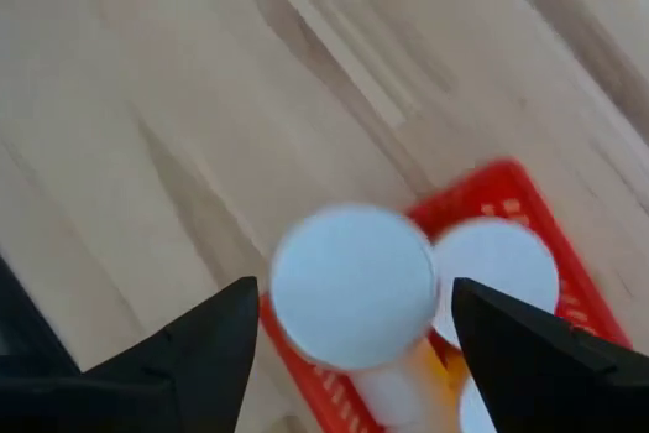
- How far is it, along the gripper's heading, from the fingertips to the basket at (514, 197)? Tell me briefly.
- It's 4.0cm.
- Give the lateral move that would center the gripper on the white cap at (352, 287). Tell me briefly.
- 0.2cm left, more or less.
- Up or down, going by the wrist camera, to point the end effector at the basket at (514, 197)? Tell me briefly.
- Direction: up.
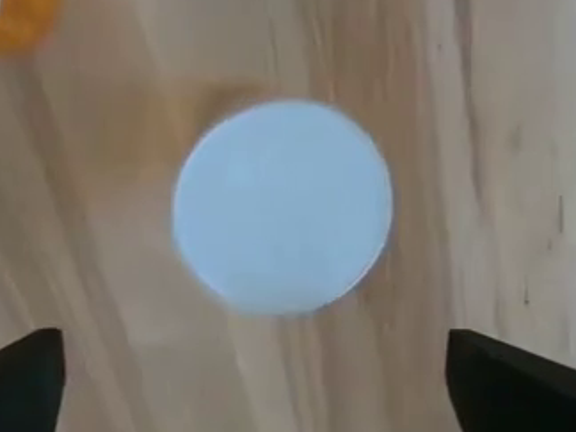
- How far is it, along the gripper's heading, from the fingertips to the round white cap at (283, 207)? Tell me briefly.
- It's 1.4cm.
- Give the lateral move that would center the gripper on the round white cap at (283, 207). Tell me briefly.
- 0.5cm right, more or less.
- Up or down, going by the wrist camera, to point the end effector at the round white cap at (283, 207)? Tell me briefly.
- Direction: up.
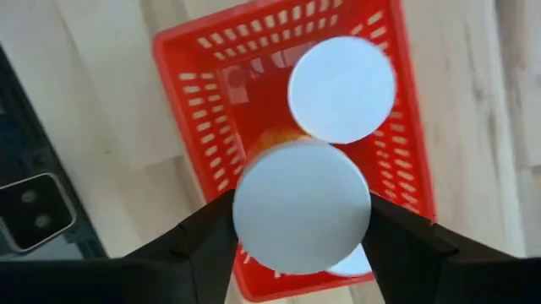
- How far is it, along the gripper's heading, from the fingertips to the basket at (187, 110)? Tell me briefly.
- It's 3.7cm.
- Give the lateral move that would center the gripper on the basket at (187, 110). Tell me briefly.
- 5.3cm left, more or less.
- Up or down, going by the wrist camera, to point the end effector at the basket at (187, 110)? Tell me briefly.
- Direction: up.
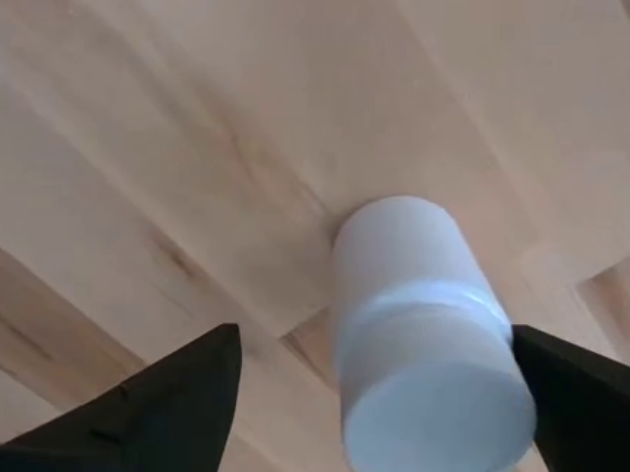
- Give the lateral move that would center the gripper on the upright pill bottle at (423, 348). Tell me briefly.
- 0.5cm right, more or less.
